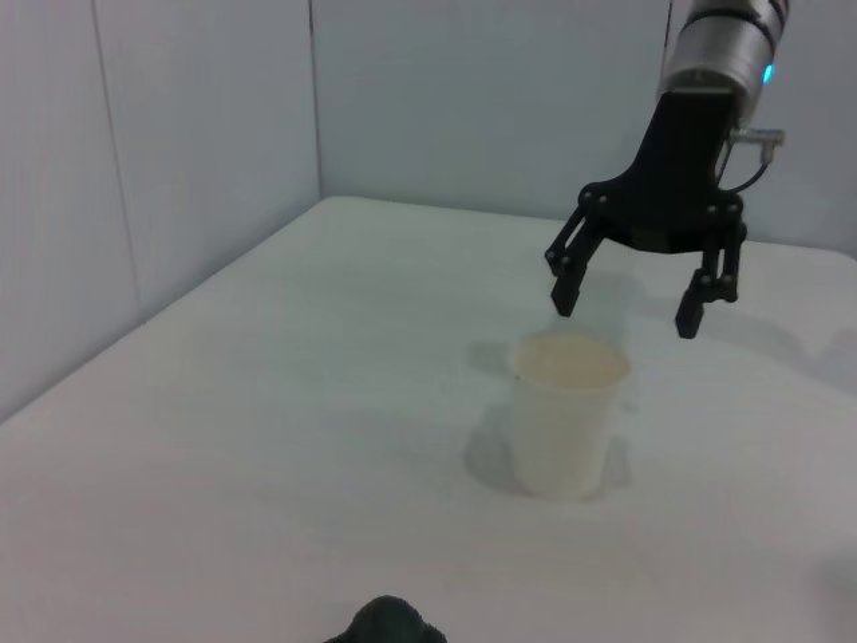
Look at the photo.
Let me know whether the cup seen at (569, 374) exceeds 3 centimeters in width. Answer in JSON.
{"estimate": true}
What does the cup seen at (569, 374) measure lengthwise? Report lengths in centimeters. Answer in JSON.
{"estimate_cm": 9.8}
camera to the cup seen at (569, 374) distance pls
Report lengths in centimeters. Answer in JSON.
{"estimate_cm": 48.2}
